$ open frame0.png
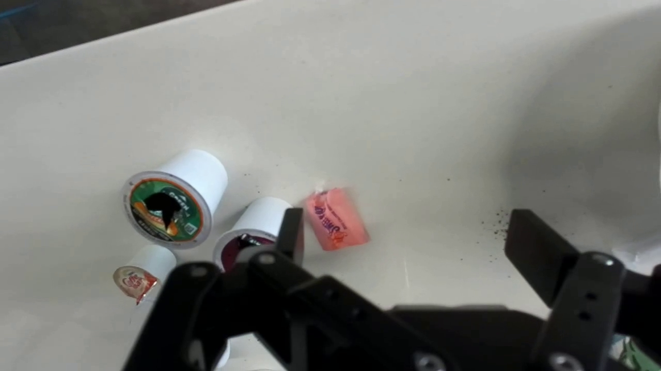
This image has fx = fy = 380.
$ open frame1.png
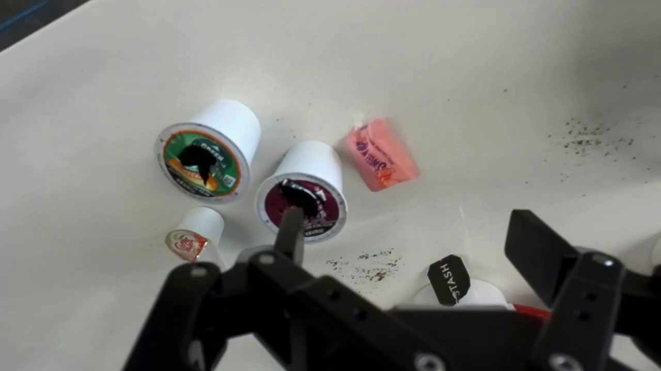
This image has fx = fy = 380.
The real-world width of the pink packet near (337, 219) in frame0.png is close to 32 mm.
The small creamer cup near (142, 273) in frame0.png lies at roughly 251 mm from the camera.
